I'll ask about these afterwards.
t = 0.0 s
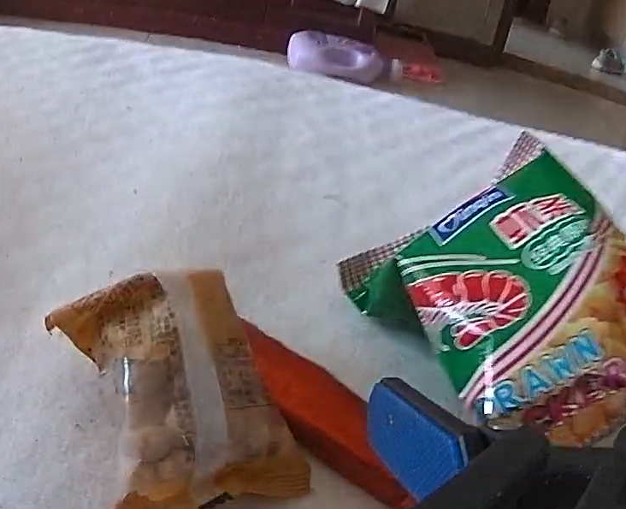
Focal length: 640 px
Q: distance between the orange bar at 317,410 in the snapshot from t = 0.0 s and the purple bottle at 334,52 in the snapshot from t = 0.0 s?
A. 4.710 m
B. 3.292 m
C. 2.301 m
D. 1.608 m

D

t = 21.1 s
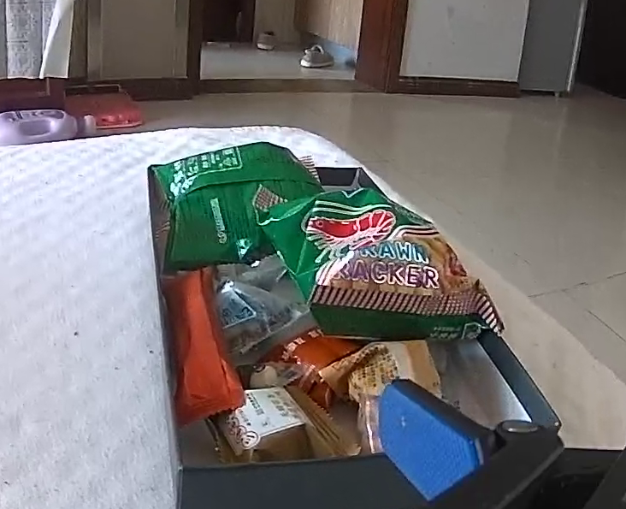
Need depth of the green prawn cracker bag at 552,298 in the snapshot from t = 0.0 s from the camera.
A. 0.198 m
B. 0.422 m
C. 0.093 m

A

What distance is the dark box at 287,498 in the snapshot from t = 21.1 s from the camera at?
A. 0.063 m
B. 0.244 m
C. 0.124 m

B

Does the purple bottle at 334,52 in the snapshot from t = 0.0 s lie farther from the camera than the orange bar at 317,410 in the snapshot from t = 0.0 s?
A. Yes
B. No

A

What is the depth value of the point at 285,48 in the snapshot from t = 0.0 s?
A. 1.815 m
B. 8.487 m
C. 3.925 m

A

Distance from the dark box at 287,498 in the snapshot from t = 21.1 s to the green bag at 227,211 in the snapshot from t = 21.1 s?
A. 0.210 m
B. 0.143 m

A

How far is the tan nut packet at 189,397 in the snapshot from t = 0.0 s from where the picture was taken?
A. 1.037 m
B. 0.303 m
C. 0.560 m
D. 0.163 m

D

